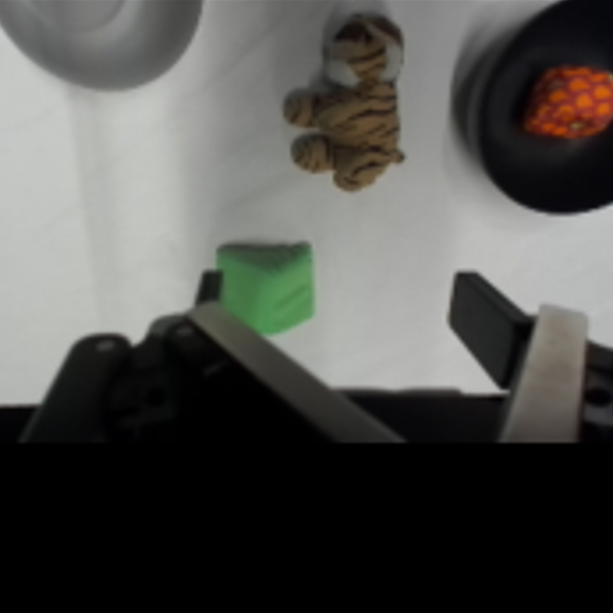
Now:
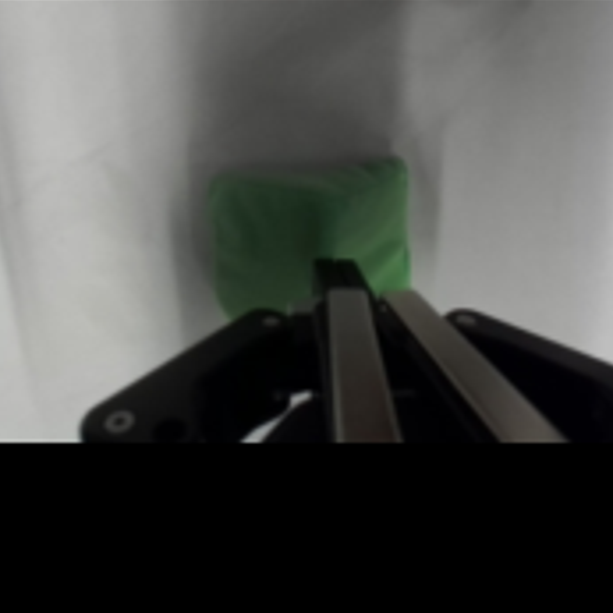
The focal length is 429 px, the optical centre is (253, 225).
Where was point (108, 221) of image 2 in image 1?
[164, 268]
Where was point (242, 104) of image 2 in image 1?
[232, 218]
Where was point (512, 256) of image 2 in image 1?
[362, 292]
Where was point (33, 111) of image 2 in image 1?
[133, 218]
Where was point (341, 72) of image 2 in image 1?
[280, 206]
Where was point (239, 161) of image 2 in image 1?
[229, 243]
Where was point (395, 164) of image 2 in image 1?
[303, 249]
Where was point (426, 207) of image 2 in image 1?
[320, 268]
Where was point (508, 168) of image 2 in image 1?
[360, 251]
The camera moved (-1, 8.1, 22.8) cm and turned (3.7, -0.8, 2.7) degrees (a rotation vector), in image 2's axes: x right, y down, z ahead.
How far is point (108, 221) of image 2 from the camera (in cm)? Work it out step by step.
Match in image 1: (164, 268)
Lens distortion: small
Corrected for the turn = (164, 268) rotated by (-3.7, 0.8, -2.7) degrees = (172, 300)
Parallax in y = 300 - 221 = 79 px
Pixels from centre = 300 - 225 = 75 px
Depth = (focal length * move down - pixels from centre * move ahead) / parallax = (429 * 8.1 - 75 * 22.8) / 79 = (3474.9 - 1710) / 79 = 1764.9 / 79 = 22.3 cm
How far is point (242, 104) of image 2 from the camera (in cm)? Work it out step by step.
Match in image 1: (232, 218)
Lens distortion: small
Corrected for the turn = (232, 218) rotated by (-3.7, 0.8, -2.7) degrees = (238, 247)
Parallax in y = 247 - 104 = 143 px
Pixels from centre = 247 - 225 = 22 px
Depth = (focal length * move down - pixels from centre * move ahead) / parallax = (429 * 8.1 - 22 * 22.8) / 143 = (3474.9 - 501.6) / 143 = 2973.3 / 143 = 20.8 cm
